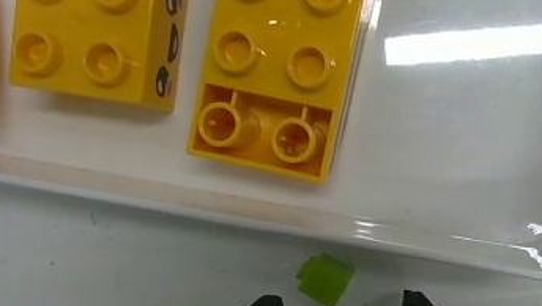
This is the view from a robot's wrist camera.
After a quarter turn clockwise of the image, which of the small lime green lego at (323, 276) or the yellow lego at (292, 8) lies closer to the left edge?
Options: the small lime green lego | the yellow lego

the small lime green lego

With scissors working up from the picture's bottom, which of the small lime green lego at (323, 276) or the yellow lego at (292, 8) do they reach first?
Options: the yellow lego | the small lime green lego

the small lime green lego

